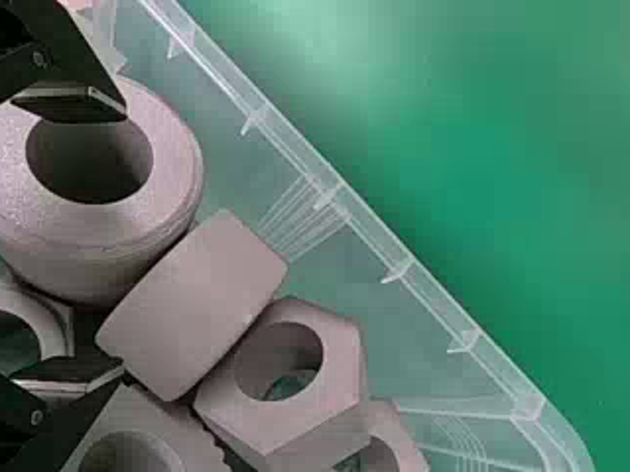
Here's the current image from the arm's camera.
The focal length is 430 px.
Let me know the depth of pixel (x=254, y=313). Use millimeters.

About 196 mm from the camera.

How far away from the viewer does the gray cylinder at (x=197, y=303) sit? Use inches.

7.4 in or so.

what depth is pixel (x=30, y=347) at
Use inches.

Close to 9.6 in.

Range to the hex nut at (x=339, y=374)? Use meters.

Its depth is about 0.213 m.

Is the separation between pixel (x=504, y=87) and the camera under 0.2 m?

no

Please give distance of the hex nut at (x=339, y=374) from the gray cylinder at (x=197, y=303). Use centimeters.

I'd say 8.0 cm.

